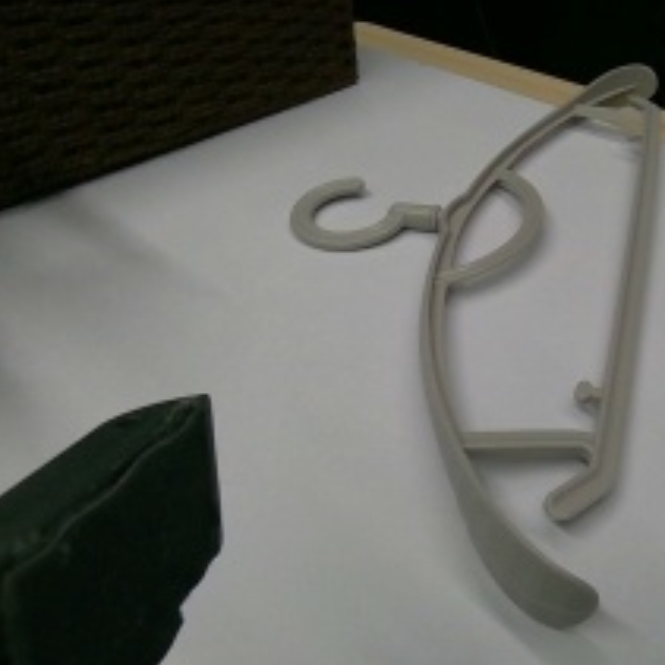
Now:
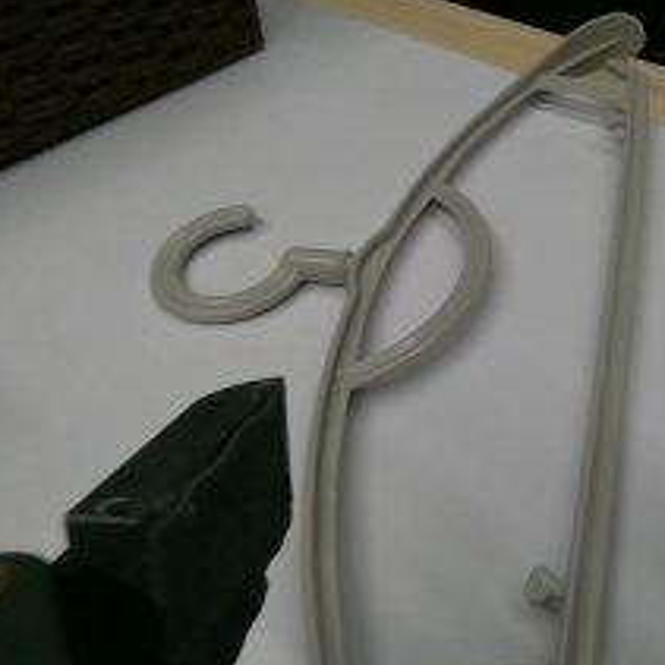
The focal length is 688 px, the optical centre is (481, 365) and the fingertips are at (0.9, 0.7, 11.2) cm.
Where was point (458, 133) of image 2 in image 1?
[517, 138]
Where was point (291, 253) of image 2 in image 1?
[396, 206]
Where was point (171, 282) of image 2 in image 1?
[306, 222]
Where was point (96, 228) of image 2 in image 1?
[244, 190]
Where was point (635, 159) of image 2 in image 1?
[649, 163]
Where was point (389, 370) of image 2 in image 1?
[472, 275]
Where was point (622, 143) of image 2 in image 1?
[639, 153]
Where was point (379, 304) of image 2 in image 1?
[462, 240]
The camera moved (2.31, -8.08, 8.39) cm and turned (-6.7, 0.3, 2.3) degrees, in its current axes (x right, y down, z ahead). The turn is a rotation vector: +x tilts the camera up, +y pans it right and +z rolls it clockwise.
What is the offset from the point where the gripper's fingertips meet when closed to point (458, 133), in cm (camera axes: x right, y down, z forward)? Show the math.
Same point in image 1: (517, 138)
Lens distortion: small
Without the rotation = (517, 138) rotated by (6.7, -0.3, -2.3) degrees = (504, 44)
Disparity in y = 44 - 133 = -89 px
Pixels from centre = 44 - 365 = -321 px
Depth = (focal length * move down - pixels from centre * move ahead) / disparity = (688 * (-8.08) - (-321) * 8.39) / (-89) = (-5559.04 - (-2693.19)) / (-89) = -2865.85 / (-89) = 32.2 cm
Right of the camera = (x - centre x) * depth / focal length = (458 - 481) * 32.2 / 688 = -1.1 cm
Down from the camera = (y - centre y) * depth / focal length = (133 - 365) * 32.2 / 688 = -10.9 cm
Offset = (right, down, depth) - fingertips = (-1.1, -10.9, 32.2) - (0.9, 0.7, 11.2) = (-2.0, -11.6, 21.0) cm
Is that point where the fingertips would close? no
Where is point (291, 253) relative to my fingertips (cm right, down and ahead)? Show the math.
Same point in image 1: (396, 206)
Lens distortion: small
Without the rotation = (396, 206) rotated by (6.7, -0.3, -2.3) degrees = (381, 122)
Disparity in y = 122 - 253 = -131 px
Pixels from centre = 122 - 365 = -243 px
Depth = (focal length * move down - pixels from centre * move ahead) / disparity = (688 * (-8.08) - (-243) * 8.39) / (-131) = (-5559.04 - (-2038.77)) / (-131) = -3520.27 / (-131) = 26.9 cm
Right of the camera = (x - centre x) * depth / focal length = (291 - 481) * 26.9 / 688 = -7.4 cm
Down from the camera = (y - centre y) * depth / focal length = (253 - 365) * 26.9 / 688 = -4.4 cm
Offset = (right, down, depth) - fingertips = (-7.4, -4.4, 26.9) - (0.9, 0.7, 11.2) = (-8.3, -5.1, 15.7) cm
Is that point where the fingertips would close? no
